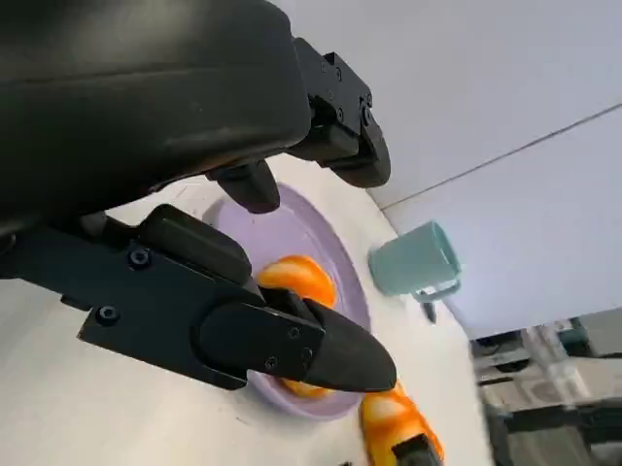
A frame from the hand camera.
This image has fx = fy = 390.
Q1. Between the point at [292, 247] and the point at [450, 158], what's closest to the camera?
A1. point at [292, 247]

Q2. camera to the point at [502, 233] distance pls
Report lengths in inches.
A2. 24.2

Q3. Depth reading at the point at [589, 294] in inches?
A3. 25.6

Q4. I'd like the distance from the camera to the point at [449, 390]. Report lengths in inches.
A4. 22.4

Q5. What's the z-distance of the point at [343, 280] from the camera in inches?
A5. 15.5

Q6. At what distance from the camera does the point at [530, 173] appear in inches?
A6. 21.2

